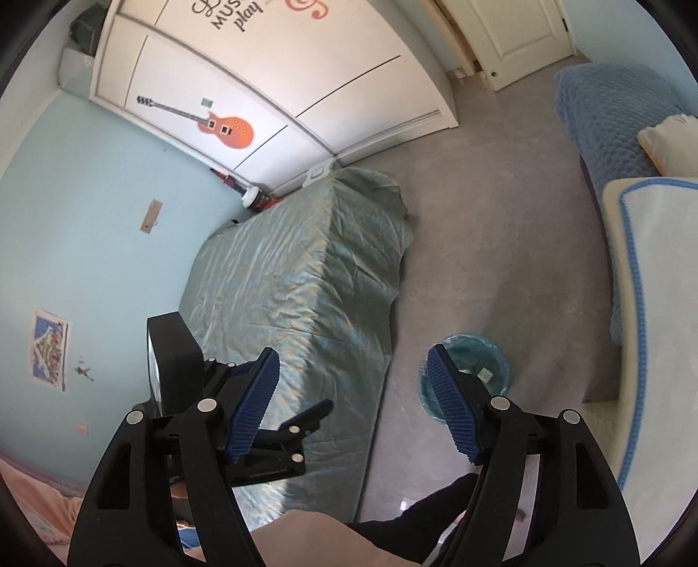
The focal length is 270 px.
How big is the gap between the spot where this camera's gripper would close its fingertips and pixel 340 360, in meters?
0.68

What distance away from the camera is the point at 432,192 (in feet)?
3.69

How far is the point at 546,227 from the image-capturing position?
29.46 inches

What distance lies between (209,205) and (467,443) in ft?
7.01

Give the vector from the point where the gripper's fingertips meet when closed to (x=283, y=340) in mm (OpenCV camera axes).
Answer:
(-197, 118, 595)

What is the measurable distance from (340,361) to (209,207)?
65.39 inches

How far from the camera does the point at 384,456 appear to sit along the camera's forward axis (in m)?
0.85

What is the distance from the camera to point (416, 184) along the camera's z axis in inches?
47.50

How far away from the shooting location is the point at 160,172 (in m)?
1.45

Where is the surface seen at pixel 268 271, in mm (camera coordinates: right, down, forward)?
(-299, -47, 912)

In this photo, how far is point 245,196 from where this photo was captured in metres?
1.89

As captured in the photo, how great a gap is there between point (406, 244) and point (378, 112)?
0.81 m

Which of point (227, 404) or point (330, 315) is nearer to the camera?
point (227, 404)

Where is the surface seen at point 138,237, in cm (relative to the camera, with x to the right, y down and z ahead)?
(-146.0, -32.5, 137.0)

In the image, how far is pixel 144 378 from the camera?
1.37 metres

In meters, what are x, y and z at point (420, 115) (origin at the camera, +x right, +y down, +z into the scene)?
(0.362, -0.915, 1.203)

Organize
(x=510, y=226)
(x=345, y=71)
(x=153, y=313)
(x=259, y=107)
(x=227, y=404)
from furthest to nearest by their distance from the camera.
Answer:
(x=153, y=313), (x=259, y=107), (x=345, y=71), (x=510, y=226), (x=227, y=404)

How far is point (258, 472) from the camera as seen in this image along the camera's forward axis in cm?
13.9

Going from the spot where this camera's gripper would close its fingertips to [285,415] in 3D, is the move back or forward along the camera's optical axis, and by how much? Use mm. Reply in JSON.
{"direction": "forward", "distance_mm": 519}

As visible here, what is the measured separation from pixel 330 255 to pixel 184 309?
1308 millimetres

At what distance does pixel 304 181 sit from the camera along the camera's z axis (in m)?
1.82

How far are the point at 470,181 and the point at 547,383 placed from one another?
33.41 inches

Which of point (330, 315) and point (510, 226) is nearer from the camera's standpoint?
point (330, 315)

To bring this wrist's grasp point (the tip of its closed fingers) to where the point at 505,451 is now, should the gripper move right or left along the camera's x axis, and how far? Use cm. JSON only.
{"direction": "right", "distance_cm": 4.2}

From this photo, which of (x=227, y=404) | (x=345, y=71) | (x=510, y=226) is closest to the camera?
(x=227, y=404)

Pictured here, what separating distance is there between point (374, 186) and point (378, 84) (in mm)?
618

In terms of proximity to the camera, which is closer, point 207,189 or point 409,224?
point 409,224
